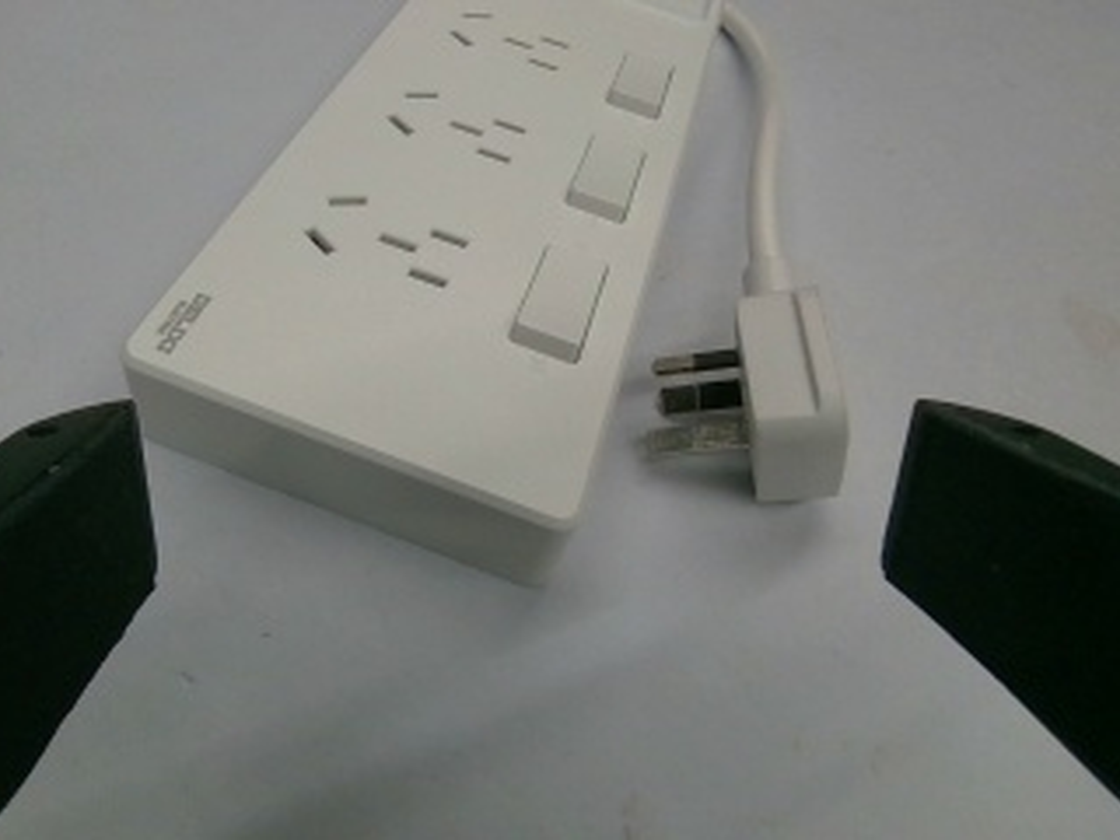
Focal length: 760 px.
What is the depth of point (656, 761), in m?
0.130
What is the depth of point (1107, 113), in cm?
27.8
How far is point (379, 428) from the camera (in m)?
0.132
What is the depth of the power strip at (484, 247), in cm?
16.1
